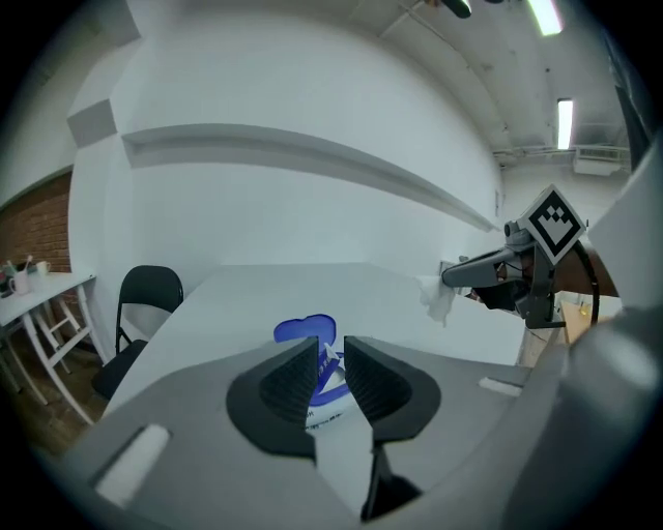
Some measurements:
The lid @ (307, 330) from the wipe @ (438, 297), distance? 204 millimeters
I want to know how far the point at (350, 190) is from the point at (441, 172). 979 millimeters
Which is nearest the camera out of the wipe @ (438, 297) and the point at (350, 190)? the wipe @ (438, 297)
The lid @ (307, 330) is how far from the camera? 227 millimeters
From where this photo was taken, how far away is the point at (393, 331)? 328 millimeters
